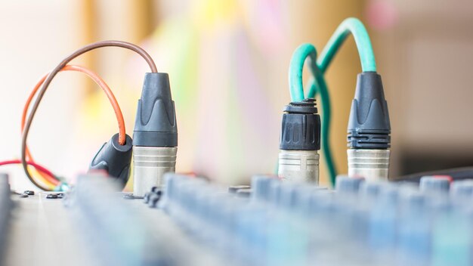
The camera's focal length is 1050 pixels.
Tell me the distance between the plastic connector shell @ (369, 115) and the looped orange cable @ (101, 85). (in inches) Round it. 5 in
